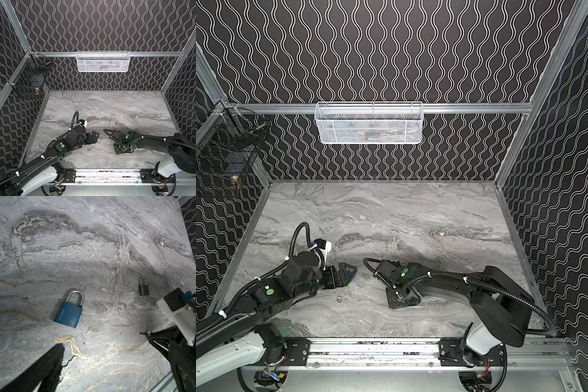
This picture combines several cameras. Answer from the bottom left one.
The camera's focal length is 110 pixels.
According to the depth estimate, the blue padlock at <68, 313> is 20.1 centimeters from the camera.
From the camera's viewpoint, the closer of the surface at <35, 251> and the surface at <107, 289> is the surface at <35, 251>.
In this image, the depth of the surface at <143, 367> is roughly 26.3 centimeters.
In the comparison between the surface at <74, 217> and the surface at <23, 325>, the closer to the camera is the surface at <23, 325>.
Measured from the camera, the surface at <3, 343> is 17.7 centimeters away.
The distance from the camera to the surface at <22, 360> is 18.1 centimeters.
